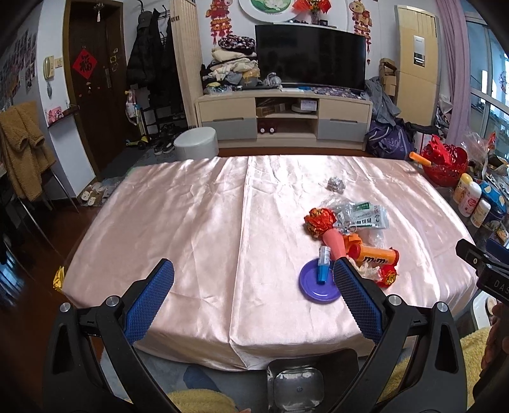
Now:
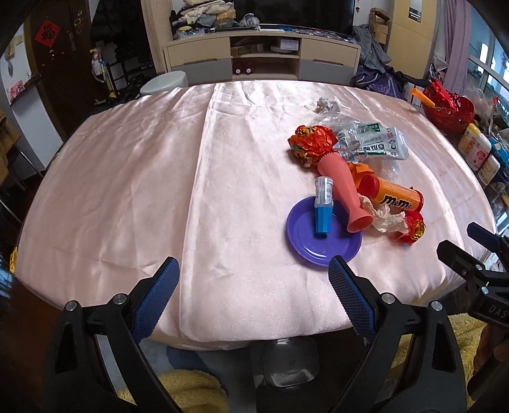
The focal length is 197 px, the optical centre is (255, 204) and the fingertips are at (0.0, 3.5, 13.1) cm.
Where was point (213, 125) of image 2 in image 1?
[250, 201]
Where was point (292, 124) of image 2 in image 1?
[308, 201]
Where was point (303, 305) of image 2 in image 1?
[308, 324]
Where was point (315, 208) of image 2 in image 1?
[318, 266]
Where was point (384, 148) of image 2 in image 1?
[371, 221]
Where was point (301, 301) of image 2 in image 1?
[306, 321]
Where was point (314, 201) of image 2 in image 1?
[317, 261]
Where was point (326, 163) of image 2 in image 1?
[327, 235]
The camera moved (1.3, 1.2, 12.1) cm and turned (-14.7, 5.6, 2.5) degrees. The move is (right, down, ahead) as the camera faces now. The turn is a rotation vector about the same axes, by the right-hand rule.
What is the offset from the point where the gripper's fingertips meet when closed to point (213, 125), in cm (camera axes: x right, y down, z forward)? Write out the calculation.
Same point in image 1: (250, 201)
Lens distortion: too large to triangulate
Depth ≈ 29.8 cm
Right of the camera ≈ -6.7 cm
Down from the camera ≈ -12.9 cm
Offset = (right, down, depth) - fingertips = (-6.7, -12.9, 29.8) - (0.0, 3.5, 13.1) = (-6.7, -16.4, 16.7) cm
Is that point where the fingertips would close? no
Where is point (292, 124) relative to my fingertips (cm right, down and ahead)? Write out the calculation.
Same point in image 1: (308, 201)
Lens distortion: too large to triangulate
Depth ≈ 30.4 cm
Right of the camera ≈ 6.2 cm
Down from the camera ≈ -13.5 cm
Offset = (right, down, depth) - fingertips = (6.2, -13.5, 30.4) - (0.0, 3.5, 13.1) = (6.2, -17.0, 17.3) cm
Is that point where the fingertips would close? no
